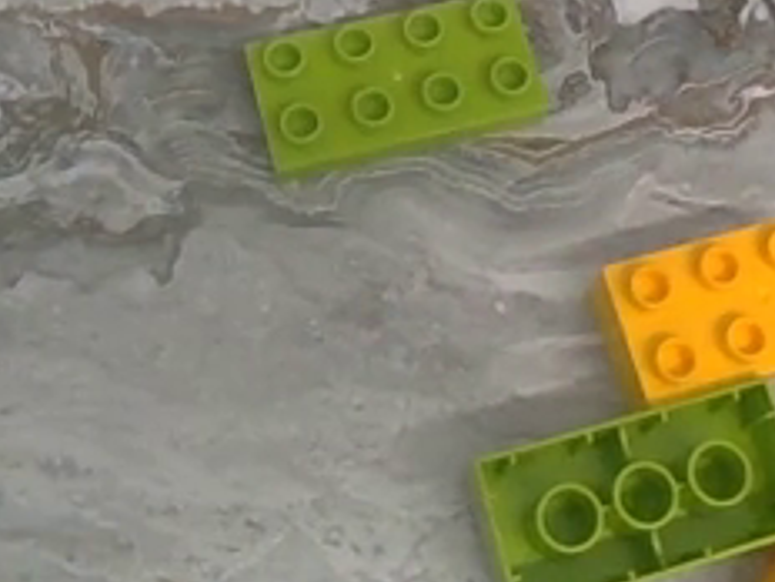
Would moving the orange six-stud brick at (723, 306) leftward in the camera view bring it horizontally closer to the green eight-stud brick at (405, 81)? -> Yes
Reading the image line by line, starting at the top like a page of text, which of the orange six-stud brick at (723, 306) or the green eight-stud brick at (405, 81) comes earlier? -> The green eight-stud brick
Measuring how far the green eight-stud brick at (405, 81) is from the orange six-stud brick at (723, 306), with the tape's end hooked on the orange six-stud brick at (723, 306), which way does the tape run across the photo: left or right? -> Left
